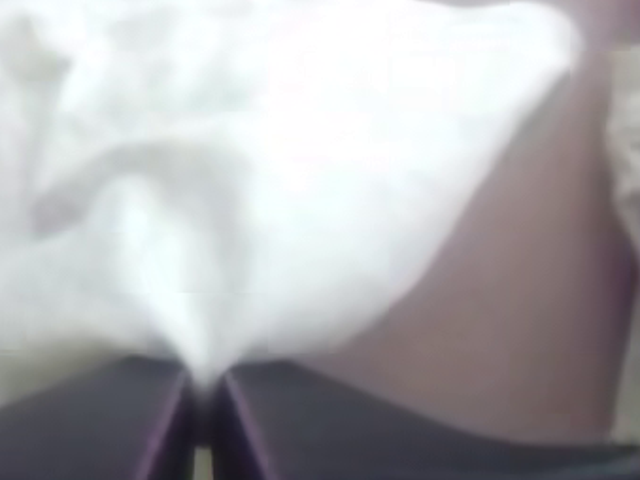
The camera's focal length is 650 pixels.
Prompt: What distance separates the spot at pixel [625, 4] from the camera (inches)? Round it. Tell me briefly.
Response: In camera coordinates, the spot at pixel [625, 4] has a depth of 9 inches.

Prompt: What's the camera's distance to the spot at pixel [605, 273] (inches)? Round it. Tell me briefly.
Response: The spot at pixel [605, 273] has a depth from the camera of 9 inches.

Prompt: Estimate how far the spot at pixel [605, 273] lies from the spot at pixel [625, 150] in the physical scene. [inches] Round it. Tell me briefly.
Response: The spot at pixel [625, 150] and the spot at pixel [605, 273] are 2 inches apart.

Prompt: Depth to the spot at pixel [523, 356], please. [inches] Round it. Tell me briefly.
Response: From the lens, the spot at pixel [523, 356] is about 9 inches away.

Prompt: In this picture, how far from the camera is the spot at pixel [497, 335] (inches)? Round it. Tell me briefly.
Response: Relative to the camera, the spot at pixel [497, 335] sits at a depth of 9 inches.

